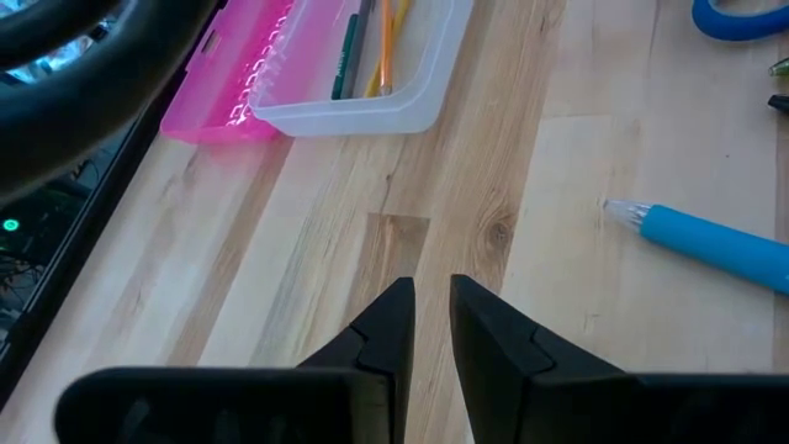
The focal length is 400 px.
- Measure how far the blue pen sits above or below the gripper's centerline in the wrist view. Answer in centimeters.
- up 0.4cm
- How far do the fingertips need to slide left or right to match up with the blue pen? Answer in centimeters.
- right 9.8cm
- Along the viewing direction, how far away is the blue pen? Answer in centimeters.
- 13.1cm
